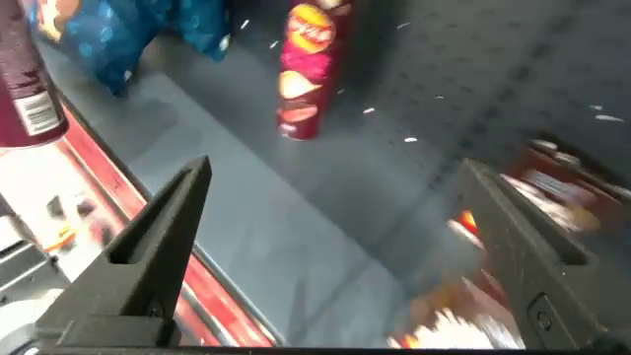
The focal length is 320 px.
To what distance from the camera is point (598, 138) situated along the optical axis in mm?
302

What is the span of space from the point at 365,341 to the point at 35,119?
1.147 ft

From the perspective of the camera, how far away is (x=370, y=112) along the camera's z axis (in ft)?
1.468

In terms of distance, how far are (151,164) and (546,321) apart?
1.279 feet

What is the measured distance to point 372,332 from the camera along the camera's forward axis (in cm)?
29.2

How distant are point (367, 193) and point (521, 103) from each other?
0.612ft

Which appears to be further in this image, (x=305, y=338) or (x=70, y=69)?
(x=70, y=69)

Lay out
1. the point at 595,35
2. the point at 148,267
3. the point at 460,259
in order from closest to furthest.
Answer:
the point at 148,267 → the point at 595,35 → the point at 460,259

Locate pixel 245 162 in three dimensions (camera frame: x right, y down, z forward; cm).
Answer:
(-8.5, -2.0, 39.4)

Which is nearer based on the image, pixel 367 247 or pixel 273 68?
pixel 367 247

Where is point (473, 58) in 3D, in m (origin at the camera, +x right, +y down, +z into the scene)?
(0.165, -0.124, 0.330)

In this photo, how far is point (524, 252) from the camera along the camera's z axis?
0.083 metres

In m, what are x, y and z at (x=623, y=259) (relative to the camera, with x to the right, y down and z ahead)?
(0.330, 0.086, 0.341)

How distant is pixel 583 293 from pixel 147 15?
0.537m

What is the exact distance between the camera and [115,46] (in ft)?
1.381

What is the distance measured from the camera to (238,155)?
0.399 m

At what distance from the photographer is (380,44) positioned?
38.5 cm

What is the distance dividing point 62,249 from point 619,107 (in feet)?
2.153

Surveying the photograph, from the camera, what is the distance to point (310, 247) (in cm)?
33.7

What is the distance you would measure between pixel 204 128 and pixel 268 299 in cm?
23.7

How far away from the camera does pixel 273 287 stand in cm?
30.7

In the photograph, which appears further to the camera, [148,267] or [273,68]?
[273,68]

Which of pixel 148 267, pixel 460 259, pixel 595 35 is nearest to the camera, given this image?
pixel 148 267
